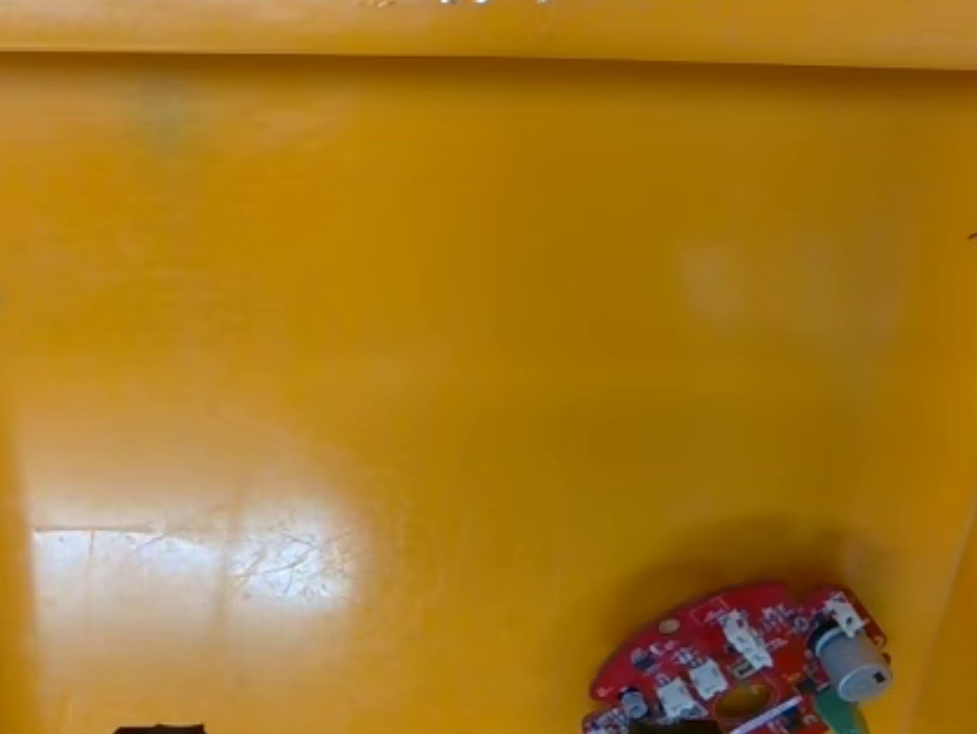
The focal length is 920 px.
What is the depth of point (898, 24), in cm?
14.8
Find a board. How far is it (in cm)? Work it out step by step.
Pixel: (742, 674)
Endpoints: (593, 679), (890, 674)
Size in the image = √((890 - 593)² + (679 - 674)²) = 297 px
Physical size ≈ 8.2 cm
Distance from the camera = focal length × physical size / size in the image = 920 × 8.2 / 297 = 25.4 cm
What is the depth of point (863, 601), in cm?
27.7
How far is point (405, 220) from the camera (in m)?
0.225
